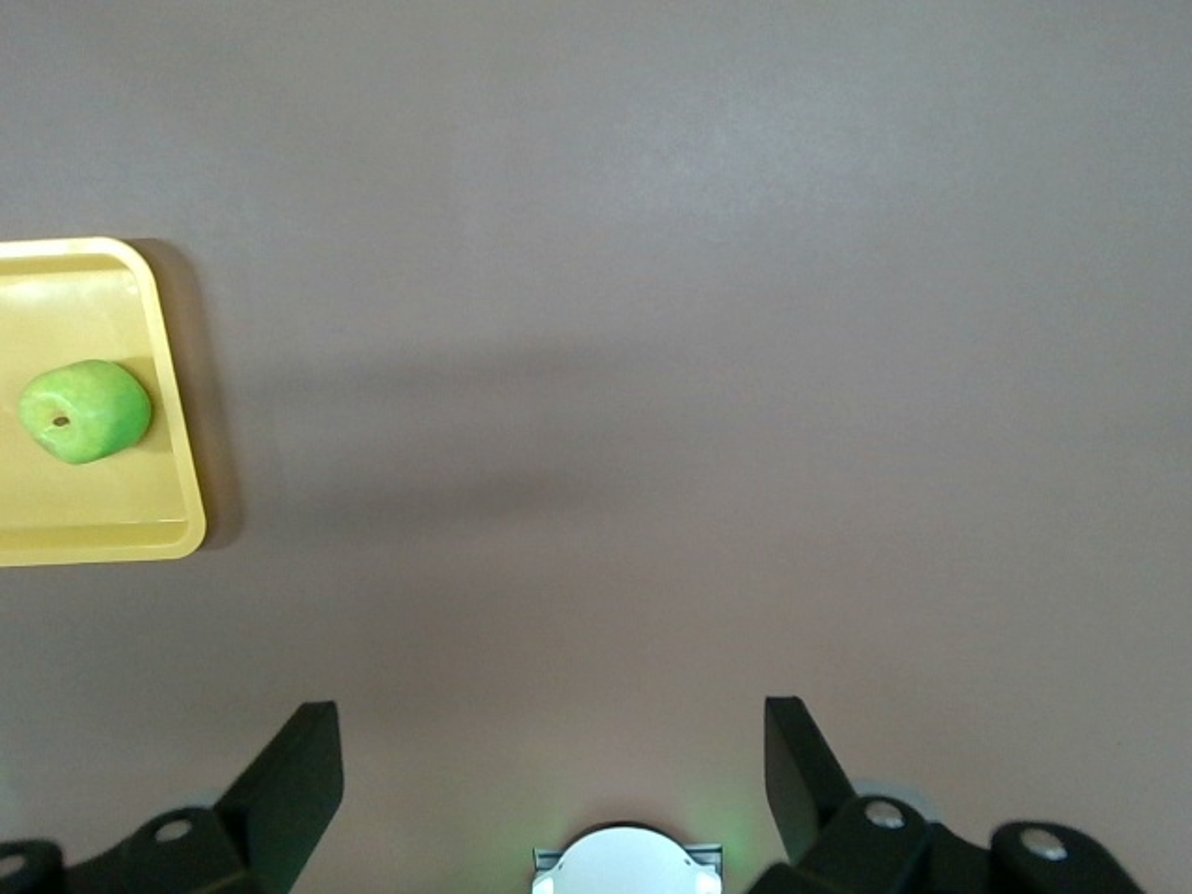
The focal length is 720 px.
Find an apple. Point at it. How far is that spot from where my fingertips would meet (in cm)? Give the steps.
Where the fingertips would meet: at (552, 712), depth ≈ 16.4 cm
Apple: at (84, 410), depth ≈ 53.2 cm
Forward = object depth - fingertip depth = 53.2 - 16.4 = 36.8 cm
Right of the fingertips ≈ -37.4 cm
Down from the fingertips ≈ -8.9 cm
Distance = √(forward² + right² + down²) = √(36.8² + (-37.4)² + (-8.9)²) = 53.2 cm
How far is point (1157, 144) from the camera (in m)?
0.524
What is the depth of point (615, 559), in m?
0.629
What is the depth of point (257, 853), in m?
0.114
